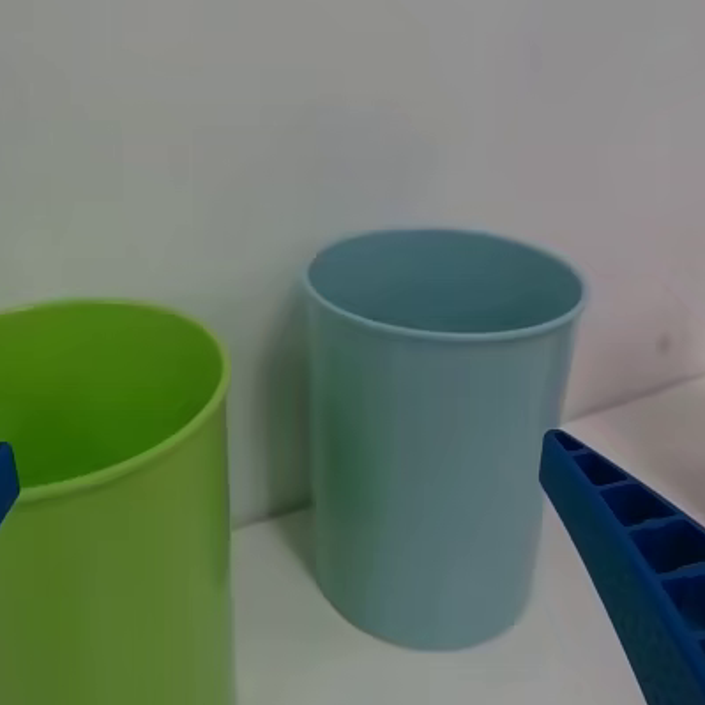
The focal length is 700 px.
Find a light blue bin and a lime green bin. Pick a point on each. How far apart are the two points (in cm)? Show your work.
Light blue bin: pixel (440, 470), depth: about 37.6 cm
Lime green bin: pixel (76, 576), depth: about 26.0 cm
Difference across the image: about 16.3 cm
Depth difference = 37.6 - 26.0 = 11.6 cm
Straight-line distance = sqrt(difference across the image^2 + depth difference^2) = sqrt(16.3^2 + 11.6^2) = 20.0 cm
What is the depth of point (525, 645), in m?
0.43
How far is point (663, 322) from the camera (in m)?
0.64
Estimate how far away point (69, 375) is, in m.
0.39
